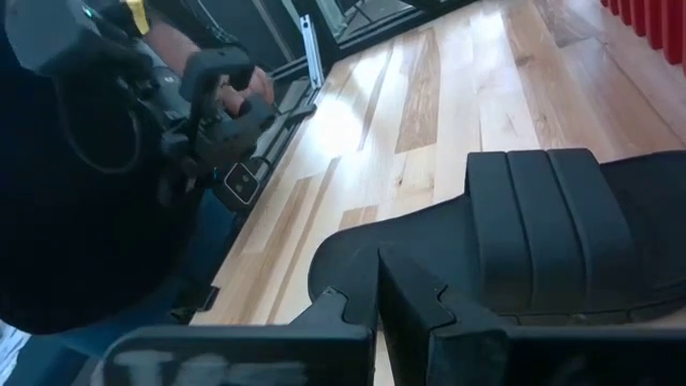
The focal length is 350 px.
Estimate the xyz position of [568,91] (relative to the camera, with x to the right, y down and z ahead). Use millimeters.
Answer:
(203, -93, 311)

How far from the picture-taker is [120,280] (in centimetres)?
39.7

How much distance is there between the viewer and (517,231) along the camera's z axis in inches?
6.74

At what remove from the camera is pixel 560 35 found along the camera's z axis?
1.265ft

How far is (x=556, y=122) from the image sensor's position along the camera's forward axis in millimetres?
287

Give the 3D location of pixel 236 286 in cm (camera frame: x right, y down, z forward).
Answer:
(-10.4, 8.9, 33.4)

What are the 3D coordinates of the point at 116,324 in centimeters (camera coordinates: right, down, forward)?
(-27.0, 15.4, 40.8)

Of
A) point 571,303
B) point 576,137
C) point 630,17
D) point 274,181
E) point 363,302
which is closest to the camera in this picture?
point 363,302

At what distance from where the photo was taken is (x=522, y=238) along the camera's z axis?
0.552 feet

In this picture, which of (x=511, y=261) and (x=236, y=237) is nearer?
(x=511, y=261)

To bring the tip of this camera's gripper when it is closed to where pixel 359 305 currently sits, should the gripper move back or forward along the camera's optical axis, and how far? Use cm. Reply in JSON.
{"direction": "back", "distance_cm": 4.4}

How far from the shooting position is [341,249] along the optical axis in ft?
0.826

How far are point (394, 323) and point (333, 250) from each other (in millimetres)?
172

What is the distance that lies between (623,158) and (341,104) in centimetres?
38.8

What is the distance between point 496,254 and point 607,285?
0.156 feet

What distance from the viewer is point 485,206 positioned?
0.607ft

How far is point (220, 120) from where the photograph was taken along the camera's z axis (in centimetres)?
30.3

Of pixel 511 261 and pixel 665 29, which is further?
pixel 665 29

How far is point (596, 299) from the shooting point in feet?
0.518

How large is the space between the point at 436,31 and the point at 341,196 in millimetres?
391

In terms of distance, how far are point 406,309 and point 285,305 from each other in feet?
0.722

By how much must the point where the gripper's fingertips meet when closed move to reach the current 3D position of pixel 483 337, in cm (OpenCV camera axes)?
(0.7, -0.1, -6.6)

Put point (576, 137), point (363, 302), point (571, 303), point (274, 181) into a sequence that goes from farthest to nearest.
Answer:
1. point (274, 181)
2. point (576, 137)
3. point (571, 303)
4. point (363, 302)

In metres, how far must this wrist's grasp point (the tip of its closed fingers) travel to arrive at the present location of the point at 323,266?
0.141

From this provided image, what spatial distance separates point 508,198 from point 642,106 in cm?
16.7

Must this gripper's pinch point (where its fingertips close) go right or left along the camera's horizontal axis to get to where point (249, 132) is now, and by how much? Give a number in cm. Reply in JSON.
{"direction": "left", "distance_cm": 9.7}

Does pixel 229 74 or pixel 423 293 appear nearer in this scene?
pixel 423 293
